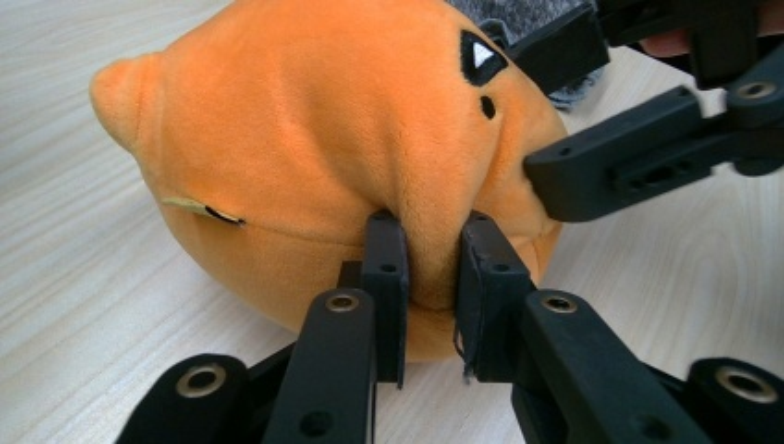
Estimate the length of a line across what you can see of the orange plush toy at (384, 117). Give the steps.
True size ≈ 9.2 cm
Endpoints: (209, 270), (481, 33)
Size in pixels = √((481 − 209)² + (270 − 33)²) = 361 px
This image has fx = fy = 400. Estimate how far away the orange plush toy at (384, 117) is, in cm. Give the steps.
Depth = focal length × true size ÷ size in pixels = 400 × 9.2 ÷ 361 = 10.2 cm
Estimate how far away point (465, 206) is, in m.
0.089
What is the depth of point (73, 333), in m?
0.143
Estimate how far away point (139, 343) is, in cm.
14.4
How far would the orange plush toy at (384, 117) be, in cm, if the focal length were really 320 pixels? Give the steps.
Depth = focal length × true size ÷ size in pixels = 320 × 9.2 ÷ 361 = 8.2 cm
